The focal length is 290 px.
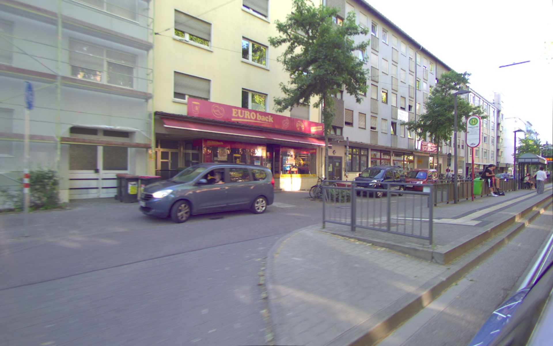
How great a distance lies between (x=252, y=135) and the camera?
48.2 feet

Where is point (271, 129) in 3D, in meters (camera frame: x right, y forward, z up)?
(-0.09, 16.34, 2.20)

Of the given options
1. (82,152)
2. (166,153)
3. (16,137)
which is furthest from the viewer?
(166,153)

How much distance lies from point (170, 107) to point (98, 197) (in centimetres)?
482

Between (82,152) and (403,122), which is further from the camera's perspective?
(403,122)

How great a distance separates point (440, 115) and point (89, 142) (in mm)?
25007

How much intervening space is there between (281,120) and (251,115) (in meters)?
2.18

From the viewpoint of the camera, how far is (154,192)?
775 cm

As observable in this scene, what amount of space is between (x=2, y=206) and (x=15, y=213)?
1630mm

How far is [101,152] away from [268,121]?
27.3 feet

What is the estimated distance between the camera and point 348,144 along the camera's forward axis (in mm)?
23093

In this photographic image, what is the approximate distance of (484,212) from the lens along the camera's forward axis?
8.28 m

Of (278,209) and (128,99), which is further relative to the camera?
(128,99)

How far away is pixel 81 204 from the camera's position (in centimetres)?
1015

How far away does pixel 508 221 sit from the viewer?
23.8ft

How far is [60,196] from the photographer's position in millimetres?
10399

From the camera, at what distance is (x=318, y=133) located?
63.3 ft

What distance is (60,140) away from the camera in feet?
31.8

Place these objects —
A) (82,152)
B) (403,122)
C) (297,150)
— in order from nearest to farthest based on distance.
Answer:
1. (82,152)
2. (297,150)
3. (403,122)

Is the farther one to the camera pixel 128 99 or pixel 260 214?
pixel 128 99

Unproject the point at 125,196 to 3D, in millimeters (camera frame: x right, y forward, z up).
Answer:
(-5724, 11097, -1003)

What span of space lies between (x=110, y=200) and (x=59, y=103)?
3.83m

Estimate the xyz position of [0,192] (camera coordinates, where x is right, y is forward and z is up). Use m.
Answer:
(-8.79, 9.22, -0.70)
